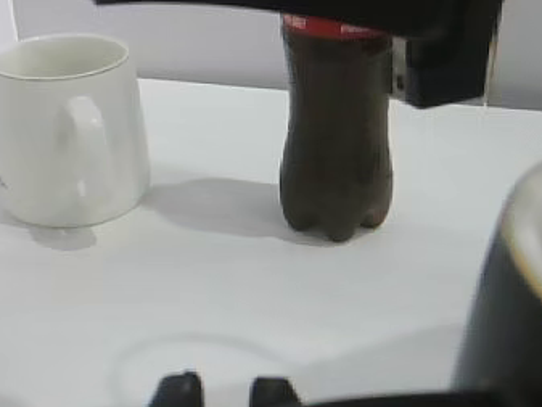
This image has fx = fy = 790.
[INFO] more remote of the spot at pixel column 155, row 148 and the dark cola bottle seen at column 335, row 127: The spot at pixel column 155, row 148.
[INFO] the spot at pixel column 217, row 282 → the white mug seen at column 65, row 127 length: 11.4 centimeters.
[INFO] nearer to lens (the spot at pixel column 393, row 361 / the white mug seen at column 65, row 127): The spot at pixel column 393, row 361.
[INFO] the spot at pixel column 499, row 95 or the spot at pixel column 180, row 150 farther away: The spot at pixel column 499, row 95.
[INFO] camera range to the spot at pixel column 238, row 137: 55.2 centimeters.
